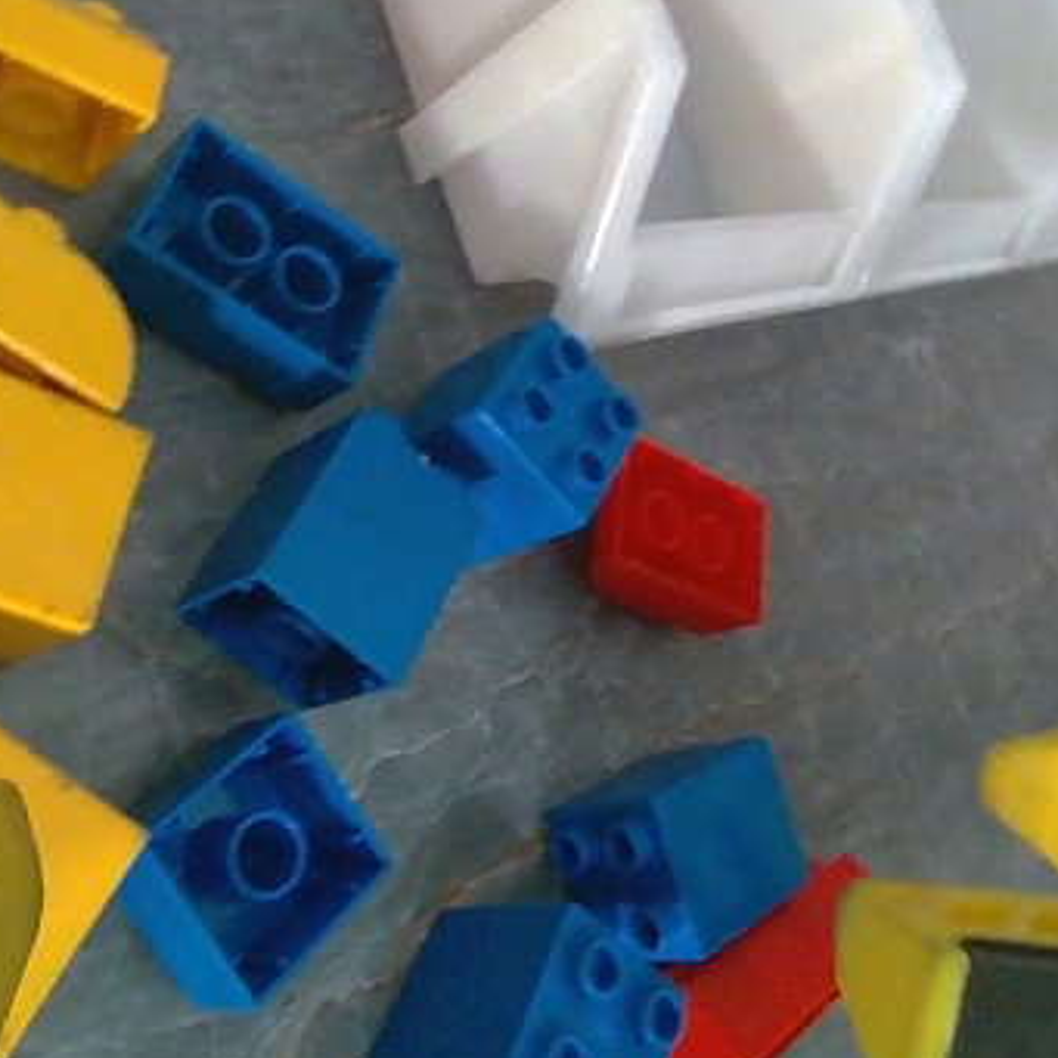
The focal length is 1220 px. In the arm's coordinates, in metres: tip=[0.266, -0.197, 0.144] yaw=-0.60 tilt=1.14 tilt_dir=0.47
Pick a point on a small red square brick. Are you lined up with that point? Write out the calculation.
Small red square brick: at (677, 538)
Where the gripper would land if lowered vertically: (75, 906)
Error right in the picture ≈ 0.125 m
Error up in the picture ≈ 0.083 m
Picture right, in the arm's axes = (cos(yaw), sin(yaw)) = (cos(-0.60), sin(-0.60)) = (0.825, -0.565)
Picture up, in the arm's axes = (-sin(yaw), cos(yaw)) = (0.565, 0.825)
Move = error right × picture right + error up × picture up = 0.125 × (0.825, -0.565) + 0.083 × (0.565, 0.825) = (0.150, -0.002) m
Goal = tip + move = (0.266, -0.197) + (0.150, -0.002) = (0.416, -0.199) m
Distance to move = √(0.150² + (-0.002)²) = 0.150 m
Lined up (within 0.02 m)? 0.150 ≥ 0.02, so no
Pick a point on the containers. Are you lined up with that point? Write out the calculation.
Containers: at (653, 13)
Where the gripper would land if lowered vertically: (75, 906)
Error right in the picture ≈ 0.061 m
Error up in the picture ≈ 0.158 m
Picture right, in the arm's axes = (cos(yaw), sin(yaw)) = (cos(-0.60), sin(-0.60)) = (0.825, -0.565)
Picture up, in the arm's axes = (-sin(yaw), cos(yaw)) = (0.565, 0.825)
Move = error right × picture right + error up × picture up = 0.061 × (0.825, -0.565) + 0.158 × (0.565, 0.825) = (0.140, 0.096) m
Goal = tip + move = (0.266, -0.197) + (0.140, 0.096) = (0.406, -0.101) m
Distance to move = √(0.140² + 0.096²) = 0.170 m
Lined up (within 0.02 m)? 0.170 ≥ 0.02, so no
